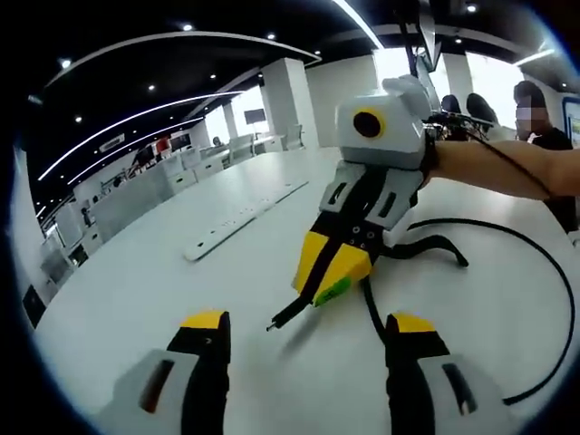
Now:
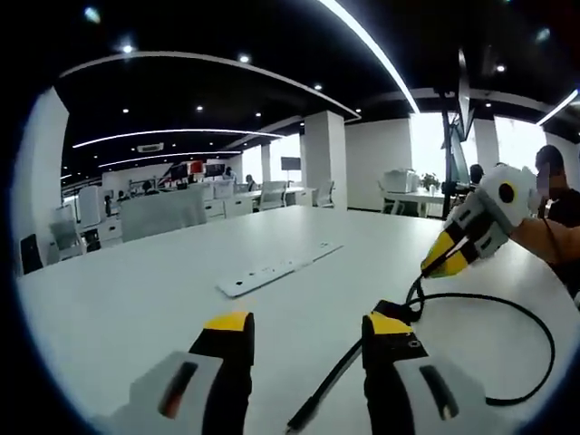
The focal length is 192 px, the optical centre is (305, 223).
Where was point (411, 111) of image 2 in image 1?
[374, 47]
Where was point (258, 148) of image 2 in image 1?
[220, 108]
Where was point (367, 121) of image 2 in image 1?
[328, 62]
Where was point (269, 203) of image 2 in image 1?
[239, 159]
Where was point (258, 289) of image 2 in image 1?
[220, 245]
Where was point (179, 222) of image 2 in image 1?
[153, 203]
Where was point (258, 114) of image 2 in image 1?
[213, 76]
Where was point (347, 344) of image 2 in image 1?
hidden
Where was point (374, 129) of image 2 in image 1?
[337, 68]
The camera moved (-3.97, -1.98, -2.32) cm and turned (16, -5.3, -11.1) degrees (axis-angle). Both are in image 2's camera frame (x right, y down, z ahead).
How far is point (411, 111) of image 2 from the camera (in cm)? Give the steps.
Match in image 1: (374, 47)
Lens distortion: too large to triangulate
Depth by eye ≈ 355.8 cm
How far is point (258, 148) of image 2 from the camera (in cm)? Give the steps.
Match in image 1: (220, 108)
Lens distortion: too large to triangulate
Depth by eye ≈ 611.6 cm
